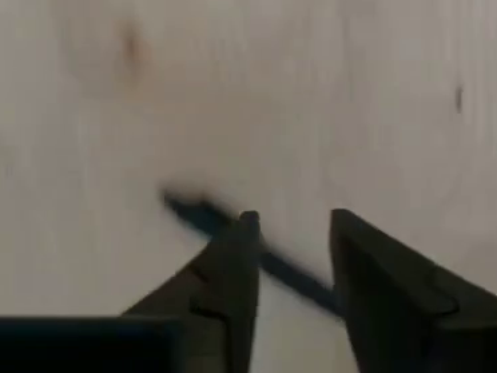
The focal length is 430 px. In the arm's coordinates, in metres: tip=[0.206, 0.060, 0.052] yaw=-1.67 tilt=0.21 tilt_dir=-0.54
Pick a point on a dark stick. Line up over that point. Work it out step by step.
Dark stick: at (210, 221)
Where the gripper would land: (264, 173)
Offset right in the image ≈ -0.021 m
Offset up in the image ≈ -0.018 m
Image right, in the arm's axes = (cos(yaw), sin(yaw)) = (cos(-1.67), sin(-1.67)) = (-0.099, -0.995)
Image up, in the arm's axes = (-sin(yaw), cos(yaw)) = (0.995, -0.099)
Move = offset right × image right + offset up × image up = -0.021 × (-0.099, -0.995) + (-0.018) × (0.995, -0.099) = (-0.016, 0.023) m
New position = tip + move = (0.206, 0.060) + (-0.016, 0.023) = (0.190, 0.083) m
Distance to move = √((-0.016)² + 0.023²) = 0.028 m
Lined up before the move (within 0.02 m)? 0.028 ≥ 0.02, so no
